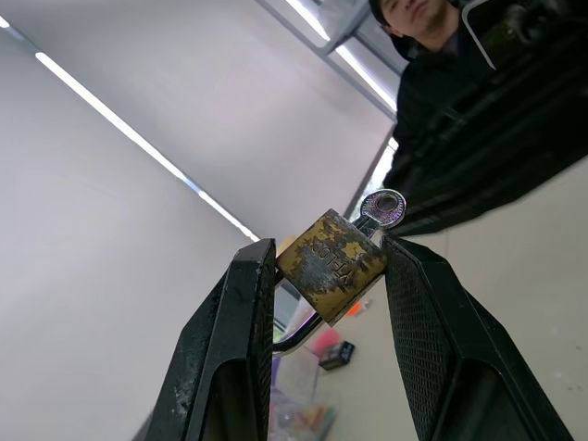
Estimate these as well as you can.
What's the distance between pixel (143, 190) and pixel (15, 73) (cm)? distance from pixel (143, 190) to pixel (15, 73) is roughly 41.9 centimetres
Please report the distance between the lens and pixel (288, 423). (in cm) The camera is separated from pixel (288, 423) by 34.6 centimetres.
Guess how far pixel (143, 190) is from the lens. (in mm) Along the camera's viewing axis, pixel (143, 190) is 894 millimetres out.
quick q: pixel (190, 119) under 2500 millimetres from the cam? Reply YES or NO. YES
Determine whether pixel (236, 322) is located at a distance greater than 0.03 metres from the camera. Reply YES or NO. YES
